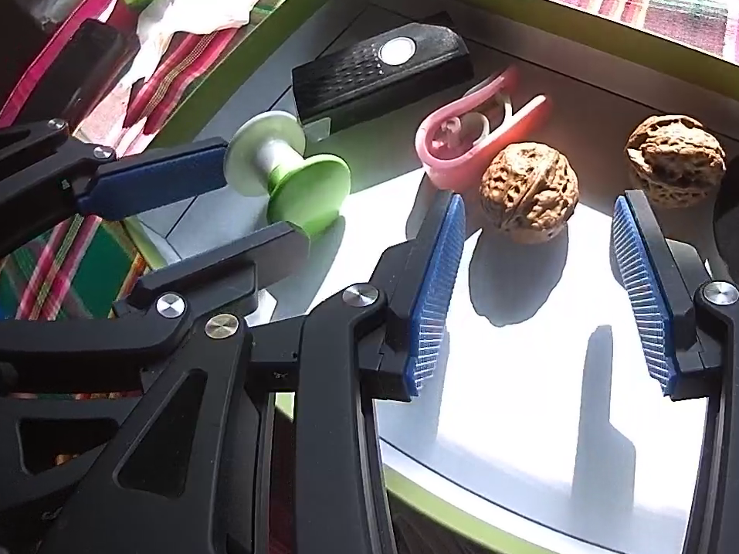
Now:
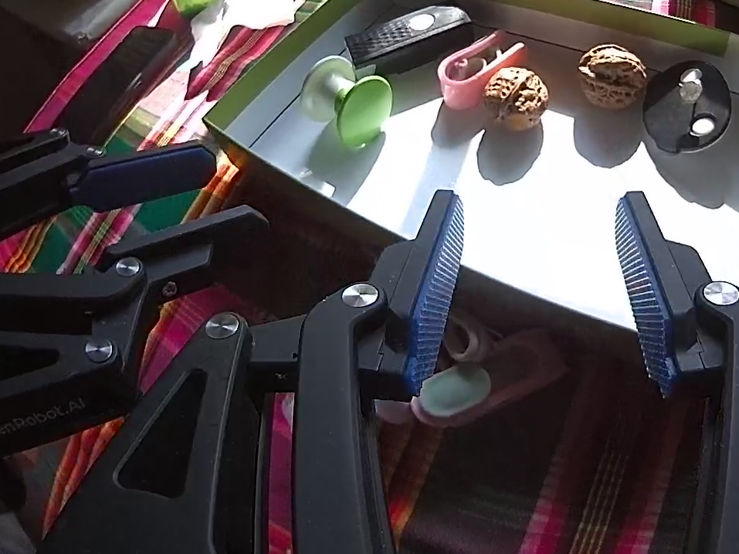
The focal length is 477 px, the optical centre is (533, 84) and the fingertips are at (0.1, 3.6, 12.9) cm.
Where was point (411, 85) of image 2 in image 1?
[383, 142]
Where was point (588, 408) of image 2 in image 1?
out of view
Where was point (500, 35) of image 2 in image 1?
[513, 74]
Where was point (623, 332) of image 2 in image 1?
out of view
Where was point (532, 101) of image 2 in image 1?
[553, 209]
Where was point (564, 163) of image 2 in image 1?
[594, 295]
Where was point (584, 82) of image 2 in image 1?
[635, 174]
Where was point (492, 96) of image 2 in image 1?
[492, 200]
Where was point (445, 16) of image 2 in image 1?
[432, 43]
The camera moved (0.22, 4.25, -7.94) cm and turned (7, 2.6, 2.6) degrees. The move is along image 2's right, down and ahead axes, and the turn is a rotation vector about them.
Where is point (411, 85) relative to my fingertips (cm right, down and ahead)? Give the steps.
Match in image 1: (383, 142)
Lens distortion: small
Corrected for the turn = (383, 142) rotated by (-7, -2.6, -2.6) degrees = (359, 211)
Disparity in y = 211 - 85 = 126 px
Pixels from centre = 211 - 84 = 127 px
Depth = (focal length * move down - pixels from centre * move ahead) / disparity = (477 * 4.25 - 127 * (-7.94)) / 126 = (2027.25 - (-1008.38)) / 126 = 3035.63 / 126 = 24.1 cm
Right of the camera = (x - centre x) * depth / focal length = (411 - 533) * 24.1 / 477 = -6.2 cm
Down from the camera = (y - centre y) * depth / focal length = (85 - 84) * 24.1 / 477 = 0.1 cm
From the fingertips = (right, down, depth) - fingertips = (-6.2, 0.1, 24.1) - (0.1, 3.6, 12.9) = (-6.3, -3.5, 11.2) cm
Between the fingers? no
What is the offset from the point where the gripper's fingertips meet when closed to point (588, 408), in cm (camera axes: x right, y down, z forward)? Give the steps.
Match in image 1: out of view, so can't triangulate
Depth by eye ≈ 13.0 cm
Right of the camera ≈ 1.8 cm
Down from the camera ≈ 10.7 cm
From the fingertips = (right, down, depth) - fingertips = (1.8, 10.7, 13.0) - (0.1, 3.6, 12.9) = (1.7, 7.1, 0.1) cm
Between the fingers? no
